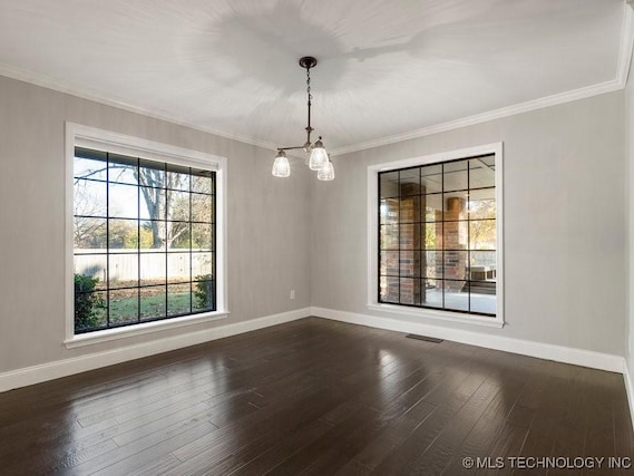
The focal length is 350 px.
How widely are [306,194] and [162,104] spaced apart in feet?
8.53

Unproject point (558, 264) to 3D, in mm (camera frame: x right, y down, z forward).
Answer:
(2426, 269, 3541)

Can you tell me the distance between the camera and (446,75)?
3.06m

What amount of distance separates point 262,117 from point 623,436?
13.4 ft

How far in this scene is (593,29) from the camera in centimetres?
245

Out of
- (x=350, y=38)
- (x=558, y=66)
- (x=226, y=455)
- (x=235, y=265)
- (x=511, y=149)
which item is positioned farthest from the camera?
(x=235, y=265)

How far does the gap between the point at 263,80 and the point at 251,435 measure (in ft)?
9.24

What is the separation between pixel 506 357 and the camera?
368 centimetres

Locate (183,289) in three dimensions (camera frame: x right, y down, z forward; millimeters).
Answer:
(-1672, 639, 4288)

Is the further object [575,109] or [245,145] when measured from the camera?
[245,145]

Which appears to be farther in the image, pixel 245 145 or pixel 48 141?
pixel 245 145

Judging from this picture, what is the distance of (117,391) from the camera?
2.79 m

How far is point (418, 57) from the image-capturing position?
2765mm

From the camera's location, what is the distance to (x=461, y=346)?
13.3ft

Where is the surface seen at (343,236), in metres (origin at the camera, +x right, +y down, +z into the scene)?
(0.40, -0.02, 5.32)

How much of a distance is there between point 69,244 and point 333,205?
3471mm

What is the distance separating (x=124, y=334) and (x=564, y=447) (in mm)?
3733

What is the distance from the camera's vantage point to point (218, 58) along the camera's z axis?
8.94 ft

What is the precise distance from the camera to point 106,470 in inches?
71.2

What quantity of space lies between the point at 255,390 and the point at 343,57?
2.77 m

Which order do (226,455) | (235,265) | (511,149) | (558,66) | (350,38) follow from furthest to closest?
(235,265) → (511,149) → (558,66) → (350,38) → (226,455)

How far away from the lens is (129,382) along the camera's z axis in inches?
117

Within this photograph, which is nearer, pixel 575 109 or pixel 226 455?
pixel 226 455
